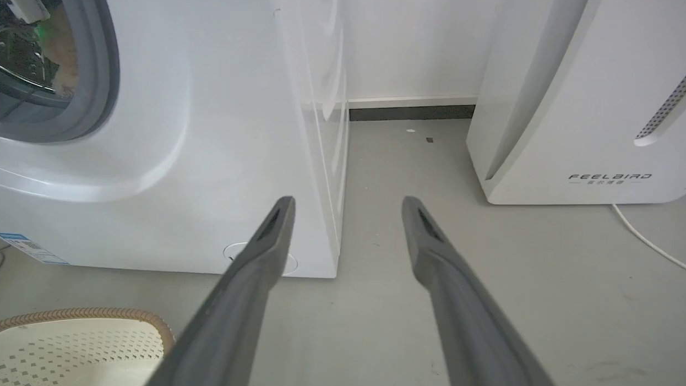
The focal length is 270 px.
Input: How far into the scene is the spot at pixel <243, 155>, counting from the camera? Tell me briefly.
Output: 10.3 inches or so.
Input: Give me the range from the camera to the white front-loading washing machine near <228, 131>. Tell me briefly.
Output: Looks like 9.5 inches.
Input: what's the real distance the spot at pixel <522, 305> to the white front-loading washing machine near <228, 131>
Tell me briefly.
Output: I'd say 19.8 inches.
Input: I'd like to know which is nearer the camera: the spot at pixel <186, 38> or the spot at pixel <522, 305>. Tell me briefly.
Output: Looks like the spot at pixel <186, 38>.
Input: Which is closer to where the photo was taken from, the spot at pixel <379, 50> or the spot at pixel <343, 335>? Tell me briefly.
Output: Closer: the spot at pixel <343, 335>
Input: Which is farther away in this picture, the spot at pixel <578, 179> or the spot at pixel <450, 331>? Tell me briefly.
Output: Farther: the spot at pixel <578, 179>
